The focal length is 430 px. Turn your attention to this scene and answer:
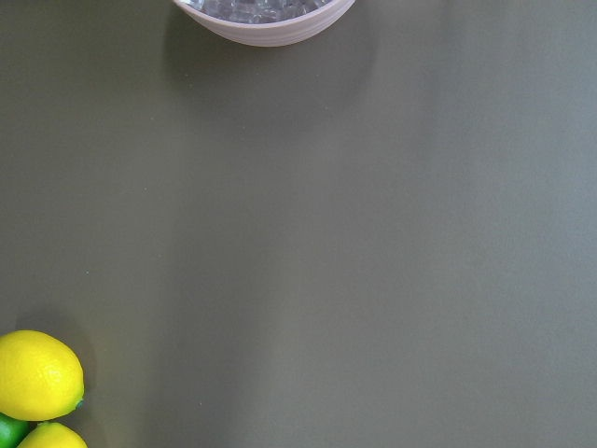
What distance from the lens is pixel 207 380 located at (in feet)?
1.257

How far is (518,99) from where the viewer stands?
0.386m

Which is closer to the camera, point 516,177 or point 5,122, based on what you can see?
point 516,177

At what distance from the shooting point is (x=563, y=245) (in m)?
0.370

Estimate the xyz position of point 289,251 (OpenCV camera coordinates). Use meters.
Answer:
(-0.009, 0.026, 0.389)

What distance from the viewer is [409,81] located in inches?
15.57

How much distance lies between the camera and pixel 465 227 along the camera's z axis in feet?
1.242

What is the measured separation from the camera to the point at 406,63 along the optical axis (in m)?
0.397

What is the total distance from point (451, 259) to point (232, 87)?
25.4cm

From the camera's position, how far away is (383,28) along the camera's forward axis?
0.402 metres

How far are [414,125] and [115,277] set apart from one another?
308 mm

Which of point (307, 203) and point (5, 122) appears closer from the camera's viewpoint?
point (307, 203)

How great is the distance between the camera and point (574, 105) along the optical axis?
382 millimetres

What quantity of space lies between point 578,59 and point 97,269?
47.8cm

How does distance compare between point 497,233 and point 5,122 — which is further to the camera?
point 5,122

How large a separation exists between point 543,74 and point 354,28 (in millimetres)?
175

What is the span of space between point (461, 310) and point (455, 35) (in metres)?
0.249

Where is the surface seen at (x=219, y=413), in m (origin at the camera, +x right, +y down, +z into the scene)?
(-0.070, 0.168, 0.379)

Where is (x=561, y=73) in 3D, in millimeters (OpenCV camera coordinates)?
(234, -134, 385)

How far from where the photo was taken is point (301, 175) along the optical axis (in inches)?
15.54

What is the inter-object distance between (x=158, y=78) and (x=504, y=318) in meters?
0.384
